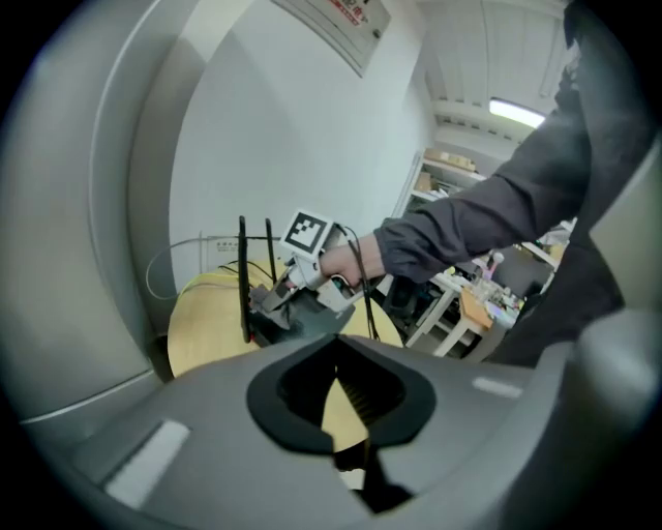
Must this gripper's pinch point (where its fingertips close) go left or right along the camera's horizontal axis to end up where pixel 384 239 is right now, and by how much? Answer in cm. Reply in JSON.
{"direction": "right", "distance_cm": 6.2}

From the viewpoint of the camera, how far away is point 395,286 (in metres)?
1.072

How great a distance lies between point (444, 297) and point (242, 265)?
56.20 inches

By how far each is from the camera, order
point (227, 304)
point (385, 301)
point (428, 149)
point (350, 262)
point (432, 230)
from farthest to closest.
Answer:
point (428, 149) > point (385, 301) > point (227, 304) > point (350, 262) > point (432, 230)

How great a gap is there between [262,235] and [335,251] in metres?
0.423

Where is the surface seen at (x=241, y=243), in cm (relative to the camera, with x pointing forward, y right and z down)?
(18.1, -11.7, -2.5)

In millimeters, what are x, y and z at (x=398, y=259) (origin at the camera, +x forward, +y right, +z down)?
(197, 86, -5)

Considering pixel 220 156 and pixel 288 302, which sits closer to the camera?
pixel 288 302

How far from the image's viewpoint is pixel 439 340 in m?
1.655

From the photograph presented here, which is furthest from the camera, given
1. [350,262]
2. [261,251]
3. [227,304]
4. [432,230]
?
[261,251]

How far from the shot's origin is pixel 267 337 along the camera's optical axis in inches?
9.59

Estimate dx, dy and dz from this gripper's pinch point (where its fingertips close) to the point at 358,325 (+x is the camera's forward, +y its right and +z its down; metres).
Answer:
(0.312, 0.062, 0.124)

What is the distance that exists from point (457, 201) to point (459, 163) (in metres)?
1.908

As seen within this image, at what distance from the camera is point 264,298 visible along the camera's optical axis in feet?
0.860

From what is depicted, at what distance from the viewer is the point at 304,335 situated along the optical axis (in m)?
0.278

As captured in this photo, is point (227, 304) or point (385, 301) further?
point (385, 301)

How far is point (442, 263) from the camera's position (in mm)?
176

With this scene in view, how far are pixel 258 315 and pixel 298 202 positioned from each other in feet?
1.560

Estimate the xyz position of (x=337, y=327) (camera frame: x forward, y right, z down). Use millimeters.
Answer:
(329, 9, 142)

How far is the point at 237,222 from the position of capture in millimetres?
453

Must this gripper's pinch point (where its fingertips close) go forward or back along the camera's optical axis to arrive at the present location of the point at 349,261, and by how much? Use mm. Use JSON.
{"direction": "forward", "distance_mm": 113}

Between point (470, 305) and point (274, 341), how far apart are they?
110.1 centimetres

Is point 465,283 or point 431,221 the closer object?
point 431,221

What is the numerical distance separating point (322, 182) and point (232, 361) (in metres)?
0.707

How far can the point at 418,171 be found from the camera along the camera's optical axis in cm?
161.0

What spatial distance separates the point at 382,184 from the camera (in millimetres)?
1081

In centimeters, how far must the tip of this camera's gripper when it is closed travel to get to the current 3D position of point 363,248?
13.7
